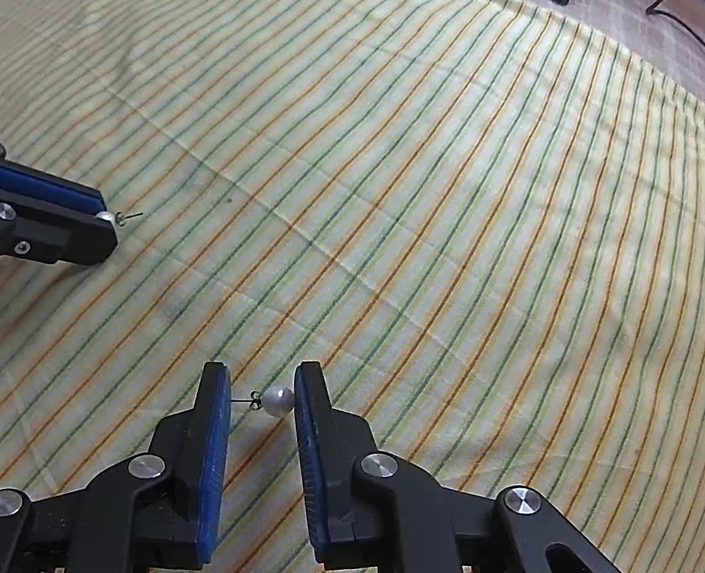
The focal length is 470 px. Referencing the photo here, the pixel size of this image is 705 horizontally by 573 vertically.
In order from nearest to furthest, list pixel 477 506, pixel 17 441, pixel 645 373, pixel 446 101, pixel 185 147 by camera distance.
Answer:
pixel 477 506, pixel 17 441, pixel 645 373, pixel 185 147, pixel 446 101

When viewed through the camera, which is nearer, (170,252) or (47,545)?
(47,545)

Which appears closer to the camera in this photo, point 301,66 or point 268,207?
point 268,207

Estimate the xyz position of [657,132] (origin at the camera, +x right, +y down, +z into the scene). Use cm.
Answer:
(16.7, -7.6, 20.3)

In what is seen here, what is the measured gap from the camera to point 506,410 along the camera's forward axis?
5.39 inches

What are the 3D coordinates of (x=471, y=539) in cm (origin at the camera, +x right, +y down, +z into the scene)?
(2.3, 4.4, 7.2)

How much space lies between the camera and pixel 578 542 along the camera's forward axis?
6.3 cm

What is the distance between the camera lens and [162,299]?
14.2 cm

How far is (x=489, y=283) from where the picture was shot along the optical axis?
0.507 feet

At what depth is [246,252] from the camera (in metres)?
0.151

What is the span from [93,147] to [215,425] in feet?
0.449

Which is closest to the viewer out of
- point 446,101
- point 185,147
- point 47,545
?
point 47,545

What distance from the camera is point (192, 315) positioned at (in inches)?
5.53

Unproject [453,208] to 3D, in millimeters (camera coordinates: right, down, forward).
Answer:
(37, -27, 166)

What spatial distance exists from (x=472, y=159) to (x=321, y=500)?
0.143m

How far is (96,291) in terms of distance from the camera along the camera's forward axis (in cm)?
14.1

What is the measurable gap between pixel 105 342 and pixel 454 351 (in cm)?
11.0

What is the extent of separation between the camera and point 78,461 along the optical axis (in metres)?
0.118

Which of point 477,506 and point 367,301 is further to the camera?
point 367,301

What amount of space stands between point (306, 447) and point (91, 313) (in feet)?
0.305

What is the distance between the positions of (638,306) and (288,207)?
5.41 inches

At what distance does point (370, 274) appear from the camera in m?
0.152

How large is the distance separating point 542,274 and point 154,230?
13.8 cm
